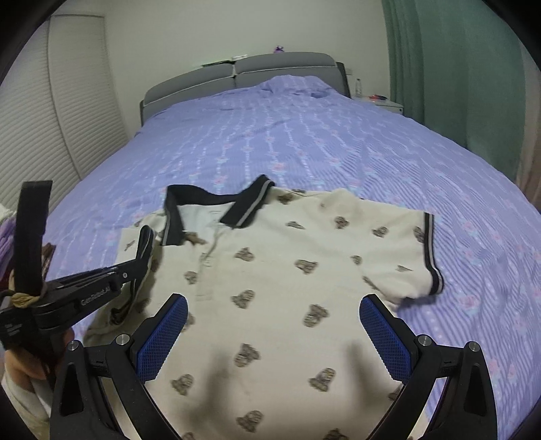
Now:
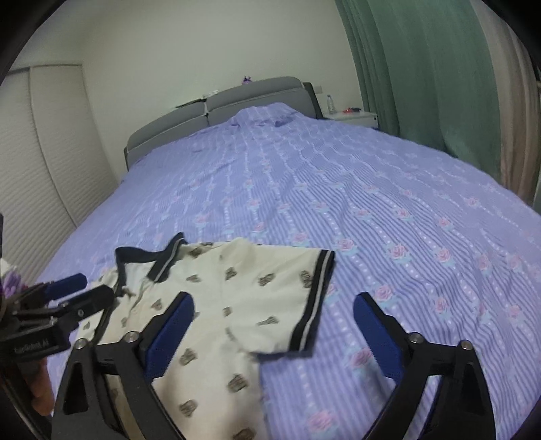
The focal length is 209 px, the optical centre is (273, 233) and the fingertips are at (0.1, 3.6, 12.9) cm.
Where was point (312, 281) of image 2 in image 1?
[423, 237]
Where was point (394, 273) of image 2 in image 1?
[470, 241]
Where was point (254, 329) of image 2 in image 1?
[397, 276]
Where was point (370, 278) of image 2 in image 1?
[457, 242]
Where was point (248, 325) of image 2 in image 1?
[385, 272]
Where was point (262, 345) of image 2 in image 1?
[409, 290]
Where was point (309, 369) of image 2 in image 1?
[436, 313]
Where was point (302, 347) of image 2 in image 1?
[438, 291]
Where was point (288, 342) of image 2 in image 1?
[430, 286]
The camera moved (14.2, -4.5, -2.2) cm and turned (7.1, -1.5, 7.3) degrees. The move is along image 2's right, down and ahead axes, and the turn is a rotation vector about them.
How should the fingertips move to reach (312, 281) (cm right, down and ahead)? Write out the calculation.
Same point in image 1: (423, 237)
Lens distortion: too large to triangulate
Depth ≈ 21.6 cm
Right of the camera ≈ 4.1 cm
Down from the camera ≈ 5.2 cm
Offset = (right, down, depth) − fingertips = (4.1, 5.2, 21.6) − (0.1, 3.6, 12.9) = (4.0, 1.6, 8.7) cm
Between the fingers? no
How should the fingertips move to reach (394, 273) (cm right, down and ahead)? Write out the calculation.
Same point in image 1: (470, 241)
Lens distortion: too large to triangulate
Depth ≈ 20.1 cm
Right of the camera ≈ 13.4 cm
Down from the camera ≈ 4.5 cm
Offset = (right, down, depth) − fingertips = (13.4, 4.5, 20.1) − (0.1, 3.6, 12.9) = (13.3, 0.9, 7.2) cm
Between the fingers? no
